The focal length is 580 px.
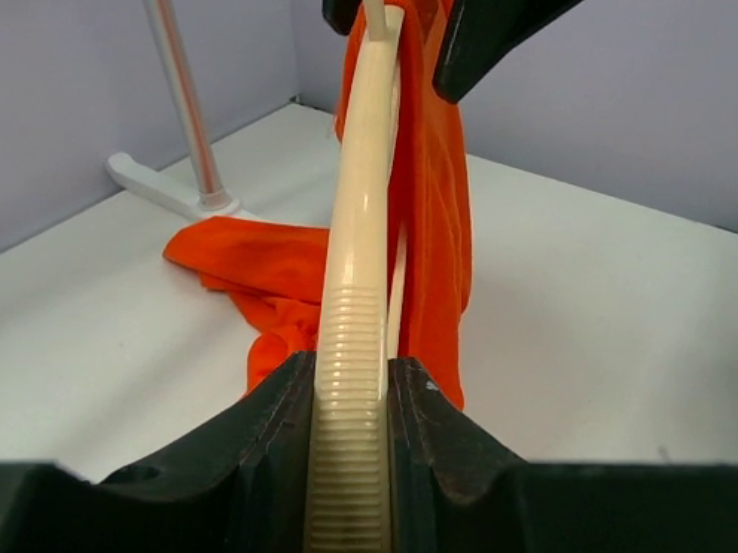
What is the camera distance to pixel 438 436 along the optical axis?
8.8 centimetres

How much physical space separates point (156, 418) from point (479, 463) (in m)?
0.417

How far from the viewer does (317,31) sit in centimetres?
88.0

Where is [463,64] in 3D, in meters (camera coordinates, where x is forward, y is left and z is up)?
(0.202, -0.033, 0.073)

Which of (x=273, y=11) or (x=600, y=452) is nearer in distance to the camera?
(x=600, y=452)

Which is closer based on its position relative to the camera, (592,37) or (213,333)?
(213,333)

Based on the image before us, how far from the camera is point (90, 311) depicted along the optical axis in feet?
1.778

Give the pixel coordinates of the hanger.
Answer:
[359, 216]

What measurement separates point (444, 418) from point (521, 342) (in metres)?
0.425

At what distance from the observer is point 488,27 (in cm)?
19.9

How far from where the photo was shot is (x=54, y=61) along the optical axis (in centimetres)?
62.4

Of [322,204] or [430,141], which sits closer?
[430,141]

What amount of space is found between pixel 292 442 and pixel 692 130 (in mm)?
688

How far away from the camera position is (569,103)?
71.2 cm

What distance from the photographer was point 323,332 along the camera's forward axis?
0.413 ft

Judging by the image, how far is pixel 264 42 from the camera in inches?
34.07

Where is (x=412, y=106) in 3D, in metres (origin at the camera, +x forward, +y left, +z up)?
(0.192, -0.014, 0.055)

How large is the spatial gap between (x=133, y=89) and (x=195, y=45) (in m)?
0.110
